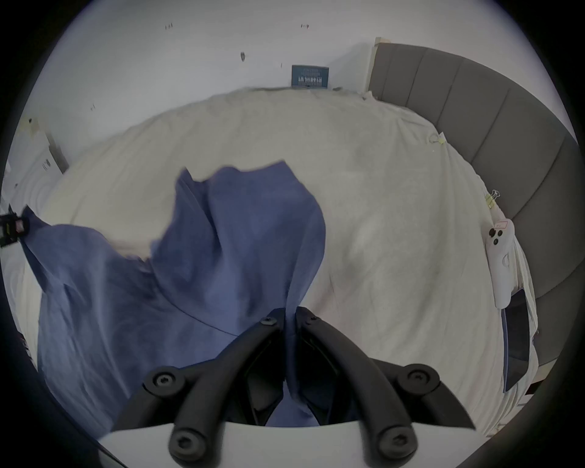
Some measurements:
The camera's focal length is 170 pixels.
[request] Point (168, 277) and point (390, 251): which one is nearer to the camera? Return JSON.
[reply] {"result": "point (168, 277)"}
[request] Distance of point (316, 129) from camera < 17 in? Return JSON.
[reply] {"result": true}
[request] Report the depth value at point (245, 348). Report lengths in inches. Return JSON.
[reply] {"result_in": 2.4}
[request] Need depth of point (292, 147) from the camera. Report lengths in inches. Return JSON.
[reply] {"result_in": 9.5}
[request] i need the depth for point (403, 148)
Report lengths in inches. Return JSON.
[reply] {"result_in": 10.1}
